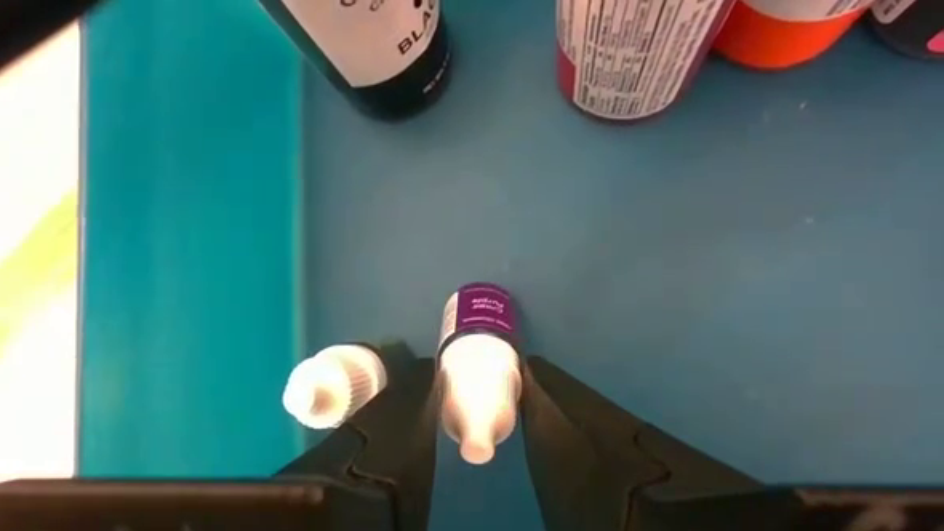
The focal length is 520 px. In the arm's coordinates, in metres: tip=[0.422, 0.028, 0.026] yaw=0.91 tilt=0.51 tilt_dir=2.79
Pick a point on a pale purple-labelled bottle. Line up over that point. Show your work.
Pale purple-labelled bottle: pixel (477, 368)
Going straight down, the gripper lands at: (483, 383)
Offset right in the picture ~ 0.000 m
Offset up in the picture ~ 0.004 m
Picture right, in the arm's axes = (cos(yaw), sin(yaw)) = (cos(0.91), sin(0.91)) = (0.614, 0.790)
Picture up, in the arm's axes = (-sin(yaw), cos(yaw)) = (-0.790, 0.614)
Move = offset right * picture right + offset up * picture up = 0.000 * (0.614, 0.790) + 0.004 * (-0.790, 0.614) = (-0.003, 0.002) m
New position = tip + move = (0.422, 0.028) + (-0.003, 0.002) = (0.419, 0.030) m
Length of the move = sqrt((-0.003)**2 + 0.002**2) = 0.004 m
Lined up to begin with (within 0.02 m)? 0.004 < 0.02, so yes
